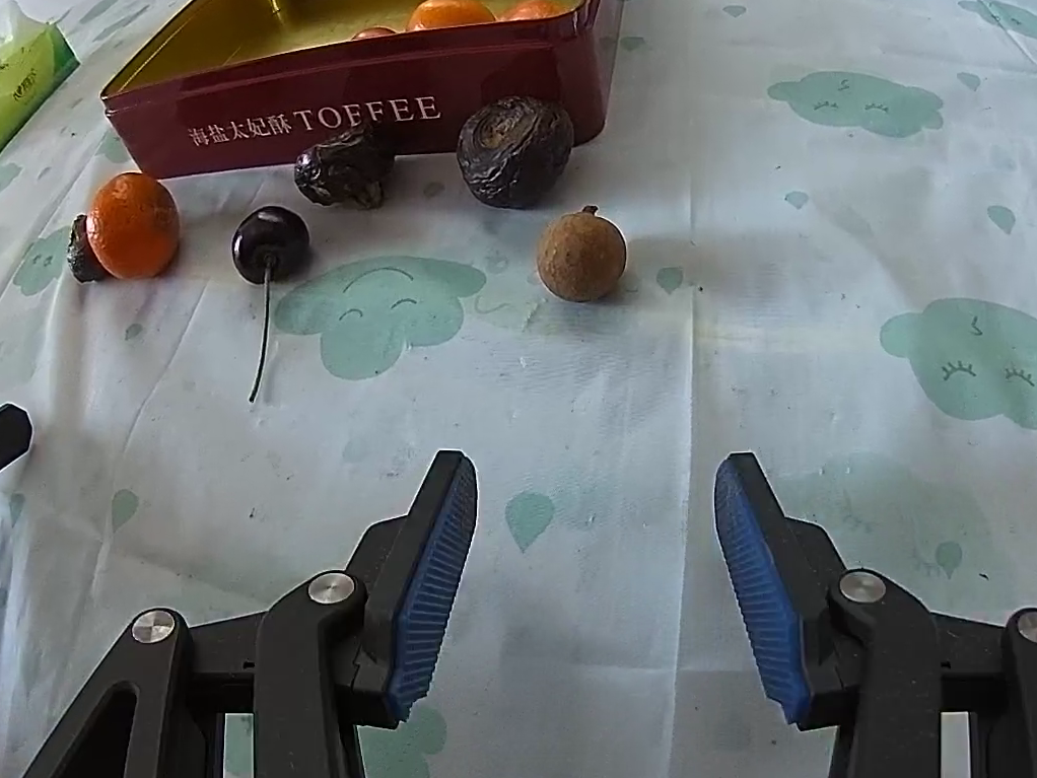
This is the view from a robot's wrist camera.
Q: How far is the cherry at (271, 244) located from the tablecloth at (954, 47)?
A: Close to 30.8 cm.
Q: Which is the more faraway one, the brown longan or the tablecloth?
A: It would be the tablecloth.
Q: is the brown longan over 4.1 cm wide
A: No.
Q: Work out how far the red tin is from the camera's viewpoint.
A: 19.4 cm from the camera.
